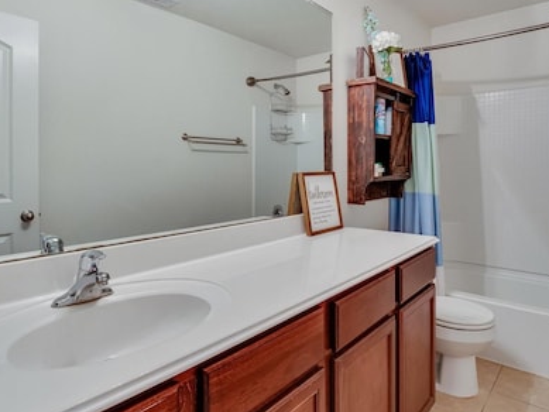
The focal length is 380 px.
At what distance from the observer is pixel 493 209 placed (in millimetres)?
2934

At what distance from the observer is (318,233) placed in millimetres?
1838

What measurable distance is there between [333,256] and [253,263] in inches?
12.0

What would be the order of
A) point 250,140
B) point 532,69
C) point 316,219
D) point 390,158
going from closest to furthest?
point 250,140 → point 316,219 → point 390,158 → point 532,69

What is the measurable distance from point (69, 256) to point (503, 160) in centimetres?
296

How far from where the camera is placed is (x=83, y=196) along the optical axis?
110cm

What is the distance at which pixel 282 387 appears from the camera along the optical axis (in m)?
0.95

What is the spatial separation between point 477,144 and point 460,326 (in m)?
1.64

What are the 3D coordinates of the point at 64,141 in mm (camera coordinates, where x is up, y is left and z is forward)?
(181, 579, 1048)

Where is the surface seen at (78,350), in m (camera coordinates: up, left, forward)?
(-0.33, 0.45, 0.92)

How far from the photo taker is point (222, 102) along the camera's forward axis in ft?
4.68

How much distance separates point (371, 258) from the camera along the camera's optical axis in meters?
1.37

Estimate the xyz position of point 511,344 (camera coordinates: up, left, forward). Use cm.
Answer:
(-80, -138, 229)

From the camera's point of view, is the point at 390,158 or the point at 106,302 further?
the point at 390,158

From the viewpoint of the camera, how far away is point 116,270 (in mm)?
1129

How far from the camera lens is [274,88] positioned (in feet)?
5.31

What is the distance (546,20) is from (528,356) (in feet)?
7.29

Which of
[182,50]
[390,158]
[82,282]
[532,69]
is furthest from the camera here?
[532,69]

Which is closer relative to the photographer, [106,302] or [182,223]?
[106,302]

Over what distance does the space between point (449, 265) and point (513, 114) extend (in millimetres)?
1248

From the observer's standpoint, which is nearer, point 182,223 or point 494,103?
point 182,223

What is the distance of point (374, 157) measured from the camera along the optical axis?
78.9 inches

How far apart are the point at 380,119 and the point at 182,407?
5.62 ft
